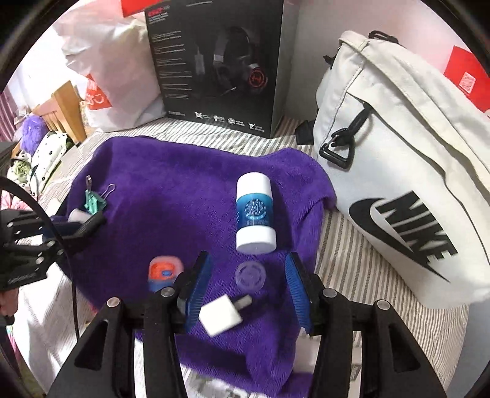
Operator: Would a gripper starting at the right edge of the image have less or more risk of hitting the Nike bag at [402, 144] than one at the left edge?
Robot: More
Operator: If the image were cropped to keep only x < width / 2, would the part of the Nike bag at [402, 144] be cut out?
Robot: Yes
